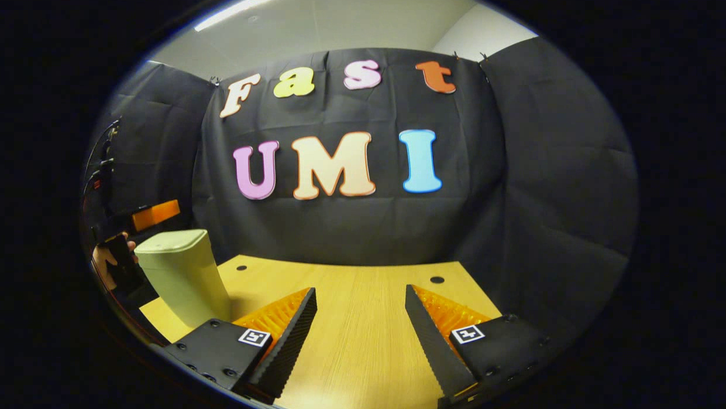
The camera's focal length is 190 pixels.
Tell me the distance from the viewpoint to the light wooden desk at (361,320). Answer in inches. 16.8
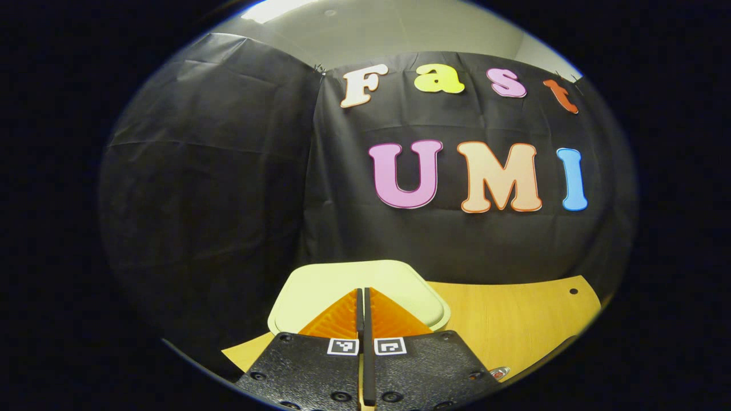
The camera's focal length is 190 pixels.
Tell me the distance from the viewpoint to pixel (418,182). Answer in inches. 26.3
